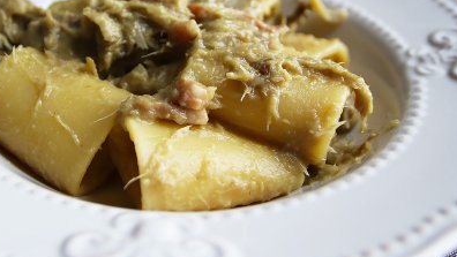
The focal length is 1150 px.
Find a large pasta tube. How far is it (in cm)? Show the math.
Pixel: (197, 165)
Endpoints: (110, 153), (301, 179)
Size in pixels = √((301 − 110)² + (179 − 153)²) = 193 px
Physical size ≈ 5.8 cm
Depth = focal length × physical size / size in pixels = 1150 × 5.8 / 193 = 34.6 cm
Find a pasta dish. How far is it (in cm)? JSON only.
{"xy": [174, 85], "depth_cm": 35.8}
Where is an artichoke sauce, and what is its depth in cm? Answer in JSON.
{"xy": [182, 43], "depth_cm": 37.8}
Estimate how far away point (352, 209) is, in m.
0.32
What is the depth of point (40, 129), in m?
0.36
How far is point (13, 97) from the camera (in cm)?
37.2
